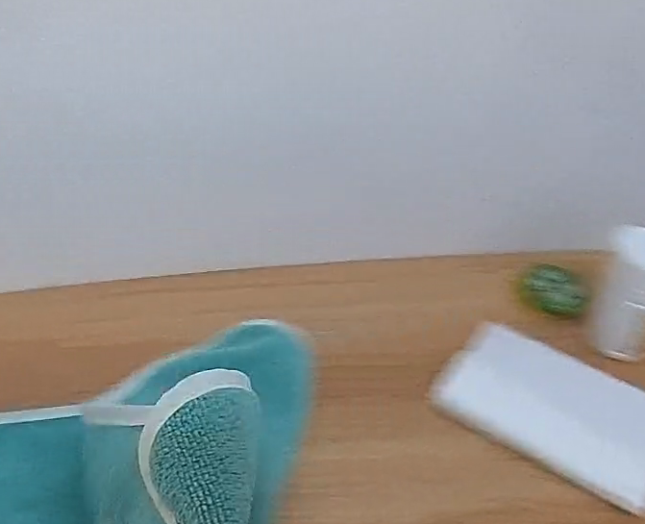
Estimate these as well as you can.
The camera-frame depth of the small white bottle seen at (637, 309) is 35.5 cm.
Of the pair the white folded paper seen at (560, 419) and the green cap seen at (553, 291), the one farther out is the green cap.
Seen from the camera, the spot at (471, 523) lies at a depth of 31.5 cm.
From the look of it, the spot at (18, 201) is 38.0 cm from the camera.
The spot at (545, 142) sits 39.8 cm from the camera.
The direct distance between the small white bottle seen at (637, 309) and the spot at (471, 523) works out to 14.3 cm.
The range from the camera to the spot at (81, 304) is 41.6 cm.
